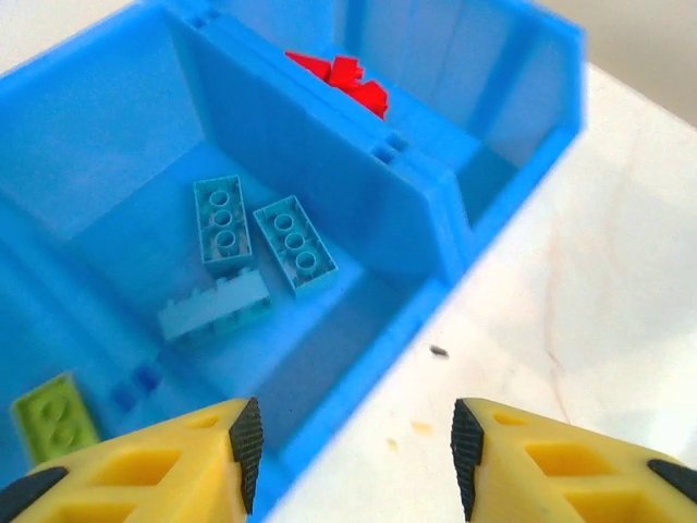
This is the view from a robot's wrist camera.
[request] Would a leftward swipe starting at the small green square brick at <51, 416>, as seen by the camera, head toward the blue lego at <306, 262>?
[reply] No.
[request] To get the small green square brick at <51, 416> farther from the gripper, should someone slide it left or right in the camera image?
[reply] Left.
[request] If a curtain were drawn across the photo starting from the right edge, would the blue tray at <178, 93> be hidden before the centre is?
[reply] No.
